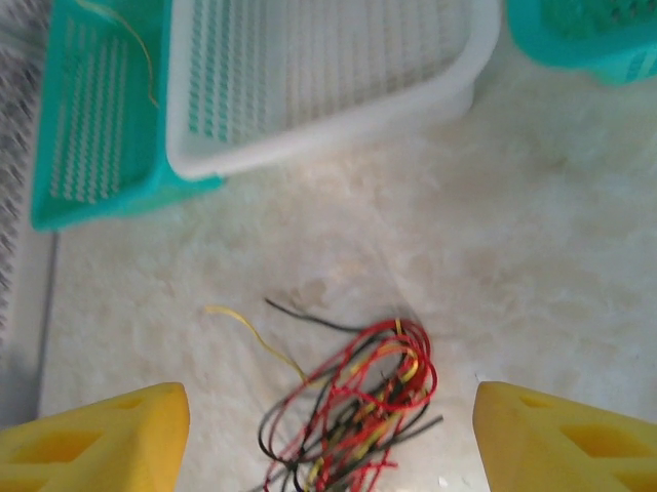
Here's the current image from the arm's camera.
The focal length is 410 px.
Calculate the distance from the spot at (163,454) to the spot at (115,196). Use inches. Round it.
14 inches
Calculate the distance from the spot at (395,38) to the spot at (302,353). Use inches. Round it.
11 inches
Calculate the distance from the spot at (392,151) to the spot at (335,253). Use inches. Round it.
4 inches
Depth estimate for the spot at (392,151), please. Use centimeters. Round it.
34 centimeters
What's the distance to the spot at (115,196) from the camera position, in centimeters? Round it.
38 centimeters
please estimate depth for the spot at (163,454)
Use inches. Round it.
3 inches
